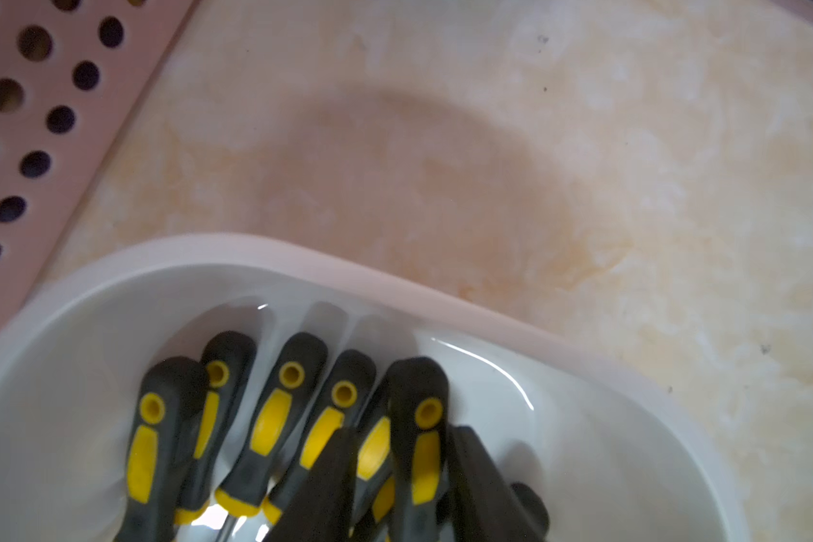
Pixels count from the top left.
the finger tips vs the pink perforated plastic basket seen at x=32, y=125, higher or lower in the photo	lower
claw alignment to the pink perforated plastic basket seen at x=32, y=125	left 10.5 cm, up 7.9 cm
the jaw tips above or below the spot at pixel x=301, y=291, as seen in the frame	below
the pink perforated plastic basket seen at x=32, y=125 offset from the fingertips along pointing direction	3.7 cm
